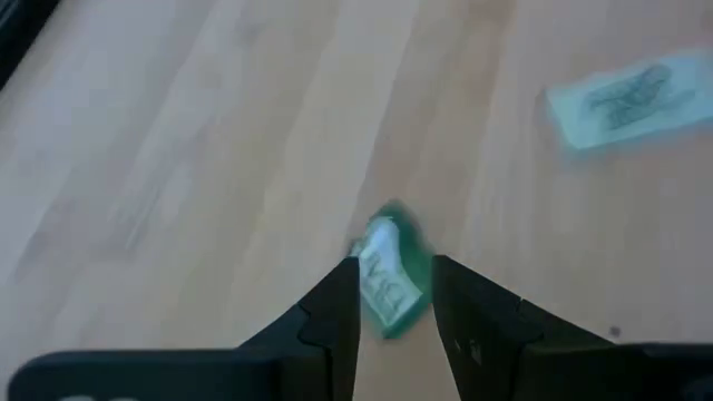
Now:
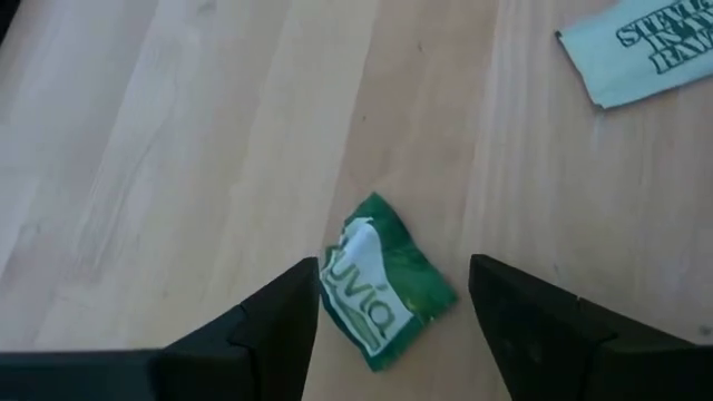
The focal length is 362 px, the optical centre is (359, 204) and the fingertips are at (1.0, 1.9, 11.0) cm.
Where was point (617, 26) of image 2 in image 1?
[587, 91]
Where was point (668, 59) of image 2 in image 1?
[621, 119]
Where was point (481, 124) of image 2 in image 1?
[482, 154]
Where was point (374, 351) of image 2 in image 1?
[388, 322]
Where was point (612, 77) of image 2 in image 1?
[582, 127]
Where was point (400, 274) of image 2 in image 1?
[413, 262]
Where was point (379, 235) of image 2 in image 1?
[398, 231]
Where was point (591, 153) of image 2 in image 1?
[563, 181]
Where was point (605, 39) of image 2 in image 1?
[578, 99]
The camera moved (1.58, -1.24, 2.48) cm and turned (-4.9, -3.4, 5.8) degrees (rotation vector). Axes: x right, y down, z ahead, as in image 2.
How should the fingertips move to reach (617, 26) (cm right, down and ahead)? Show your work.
In image 1: (587, 91)
Lens distortion: small
Without the rotation = (587, 91) rotated by (4.9, 3.4, -5.8) degrees = (612, 25)
Parallax in x = 612 − 617 = -5 px, too small to triangulate
Estimated depth ≈ 10.0 cm
Right of the camera = (x − centre x) × depth ÷ focal length = (617 − 359) × 10.0 ÷ 362 = 7.1 cm
Down from the camera = (y − centre y) × depth ÷ focal length = (26 − 204) × 10.0 ÷ 362 = -4.9 cm
From the fingertips = (right, down, depth) − fingertips = (7.1, -4.9, 10.0) − (1.0, 1.9, 11.0) = (6.1, -6.8, -1.0) cm
Between the fingers? no
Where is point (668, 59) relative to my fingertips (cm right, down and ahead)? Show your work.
In image 1: (621, 119)
Lens distortion: small
Without the rotation = (621, 119) rotated by (4.9, 3.4, -5.8) degrees = (651, 51)
Parallax in x = 651 − 668 = -17 px
Pixels from centre = 651 − 359 = 292 px
Depth = (focal length × move right − pixels from centre × move ahead) ÷ parallax = (362 × 1.58 − 292 × 2.48) ÷ (-17) = (571.96 − 724.16) ÷ (-17) = -152.2 ÷ (-17) = 9.0 cm
Right of the camera = (x − centre x) × depth ÷ focal length = (668 − 359) × 9.0 ÷ 362 = 7.7 cm
Down from the camera = (y − centre y) × depth ÷ focal length = (59 − 204) × 9.0 ÷ 362 = -3.6 cm
From the fingertips = (right, down, depth) − fingertips = (7.7, -3.6, 9.0) − (1.0, 1.9, 11.0) = (6.7, -5.5, -2.0) cm
Between the fingers? no
